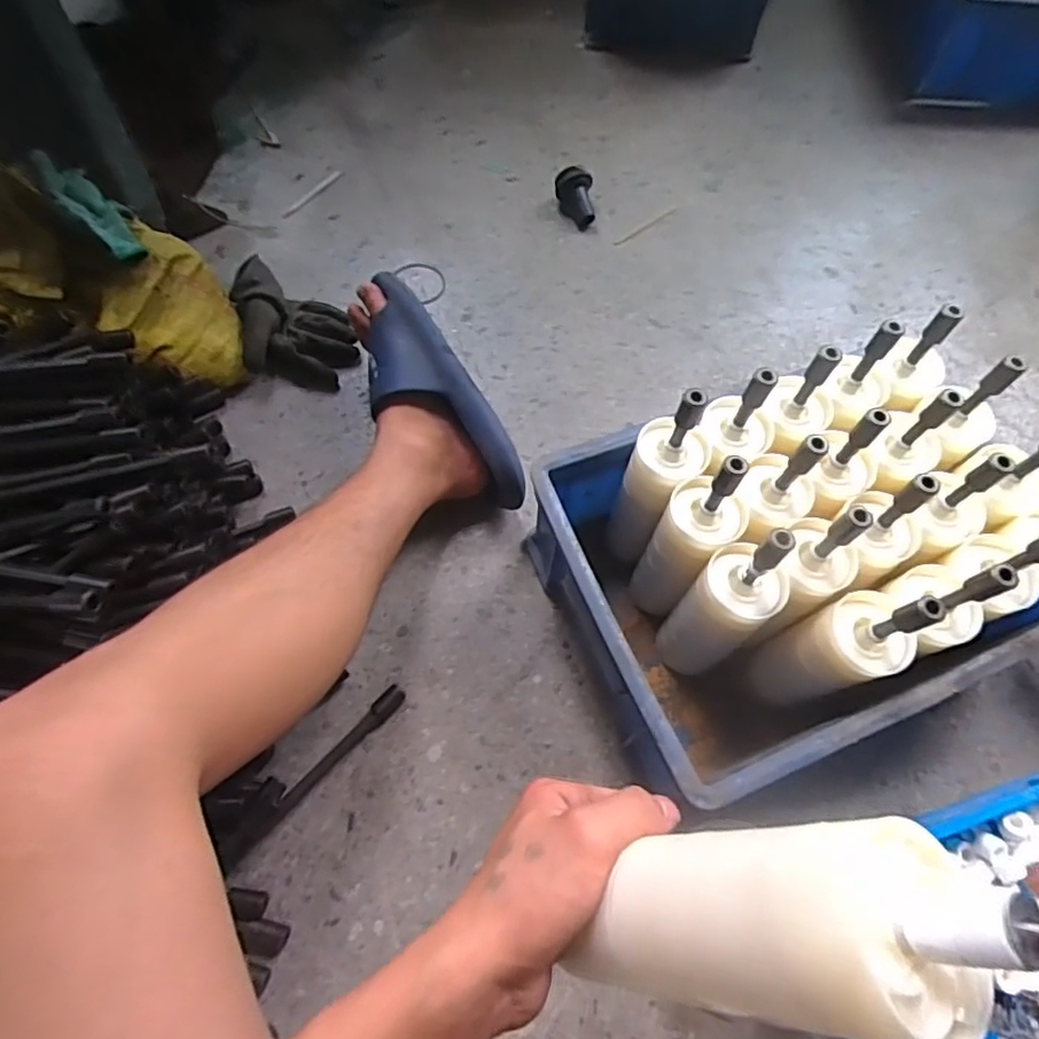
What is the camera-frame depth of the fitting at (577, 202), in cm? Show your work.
Edge pixels: (576, 165), (580, 231)
Actual span parallel to the image plane ≈ 9.1 cm
Span in pixels = sqrt((580 - 576)^2 + (231 - 165)^2) = 66 px
Focal length ≈ 650 px
Distance from the camera = focal length * actual span / span in pixels = 650 * 9.1 / 66 = 89.6 cm
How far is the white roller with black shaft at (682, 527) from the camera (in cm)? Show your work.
Edge pixels: (748, 468), (629, 593)
Actual span parallel to the image plane ≈ 14.7 cm
Span in pixels = sqrt((748 - 629)^2 + (593 - 468)^2) = 173 px
Distance from the camera = focal length * actual span / span in pixels = 650 * 14.7 / 173 = 55.2 cm
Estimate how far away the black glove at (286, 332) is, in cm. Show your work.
Edge pixels: (232, 281), (360, 363)
Actual span parallel to the image plane ≈ 18.1 cm
Span in pixels = sqrt((360 - 232)^2 + (363 - 281)^2) = 152 px
Distance from the camera = focal length * actual span / span in pixels = 650 * 18.1 / 152 = 77.4 cm
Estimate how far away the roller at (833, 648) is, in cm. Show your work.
Edge pixels: (745, 672), (946, 613)
Actual span parallel to the image plane ≈ 16.1 cm
Span in pixels = sqrt((946 - 745)^2 + (672 - 613)^2) = 209 px
Distance from the camera = focal length * actual span / span in pixels = 650 * 16.1 / 209 = 50.1 cm
